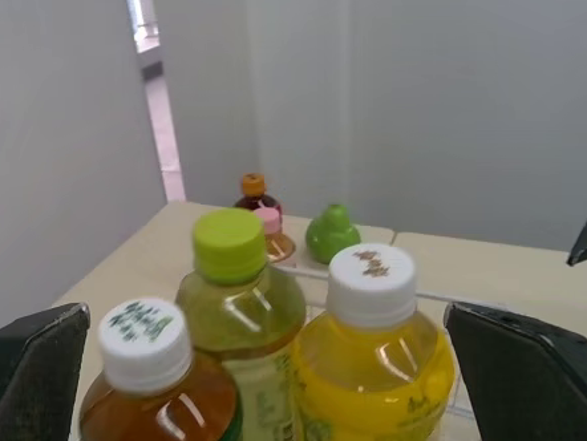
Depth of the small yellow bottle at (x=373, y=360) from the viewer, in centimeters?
Approximately 18 centimeters.

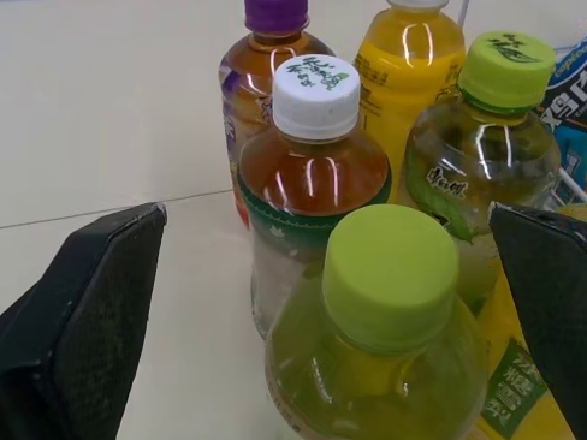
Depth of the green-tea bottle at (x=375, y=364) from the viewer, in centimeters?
Approximately 11 centimeters.

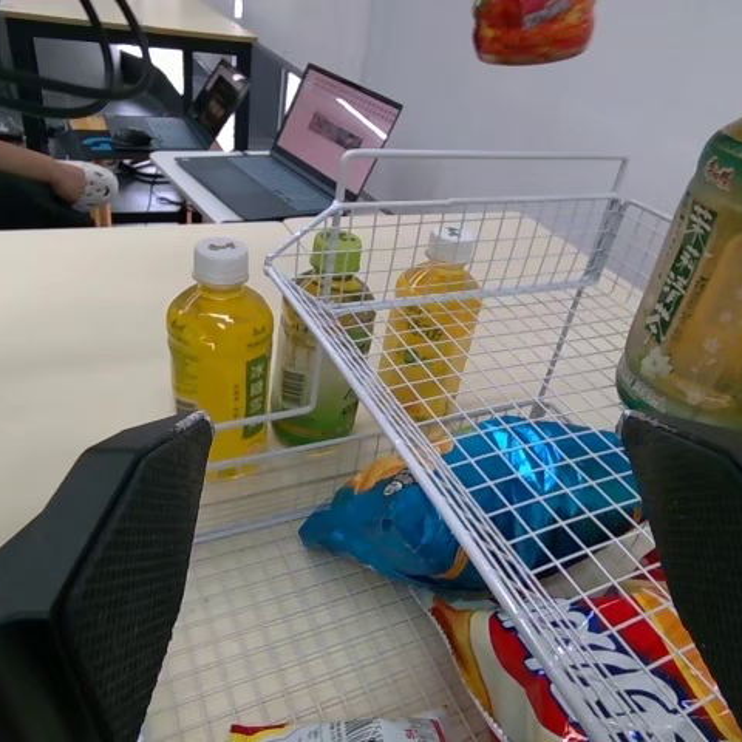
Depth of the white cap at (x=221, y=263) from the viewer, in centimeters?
Approximately 35 centimeters.

